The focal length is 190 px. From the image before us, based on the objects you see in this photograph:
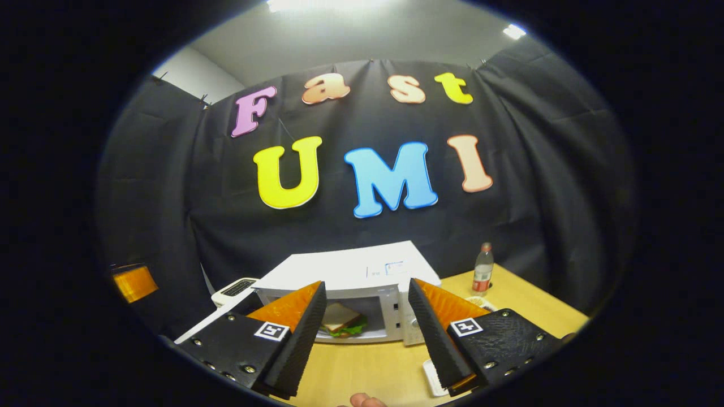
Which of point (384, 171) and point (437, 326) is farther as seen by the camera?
point (384, 171)

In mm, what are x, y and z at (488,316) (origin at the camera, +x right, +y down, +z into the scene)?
(69, 68, 63)

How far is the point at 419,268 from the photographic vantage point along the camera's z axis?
1.201 feet

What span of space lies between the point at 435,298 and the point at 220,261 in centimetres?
89.3

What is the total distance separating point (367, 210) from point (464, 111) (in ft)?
2.55

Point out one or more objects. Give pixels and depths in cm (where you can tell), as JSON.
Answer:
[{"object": "microwave", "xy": [345, 272], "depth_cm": 40.6}, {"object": "white dish", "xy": [432, 377]}, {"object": "table", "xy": [526, 308]}, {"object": "plastic bottle", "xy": [482, 270], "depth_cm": 45.7}, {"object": "sandwich", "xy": [339, 323], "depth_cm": 37.4}]

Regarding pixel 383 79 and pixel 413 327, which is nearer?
pixel 413 327

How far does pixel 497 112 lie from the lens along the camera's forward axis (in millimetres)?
667

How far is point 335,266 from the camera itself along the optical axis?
0.46 m

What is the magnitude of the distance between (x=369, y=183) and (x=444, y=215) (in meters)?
0.36

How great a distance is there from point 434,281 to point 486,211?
0.62 metres

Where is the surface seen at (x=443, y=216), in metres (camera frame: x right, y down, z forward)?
(0.343, 0.045, 0.723)

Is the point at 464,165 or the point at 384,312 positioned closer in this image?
the point at 384,312

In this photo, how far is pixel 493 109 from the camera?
680mm

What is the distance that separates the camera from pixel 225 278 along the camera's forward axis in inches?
23.13

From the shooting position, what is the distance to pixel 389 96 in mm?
716

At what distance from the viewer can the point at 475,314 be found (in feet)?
0.25

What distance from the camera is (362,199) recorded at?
73.0cm
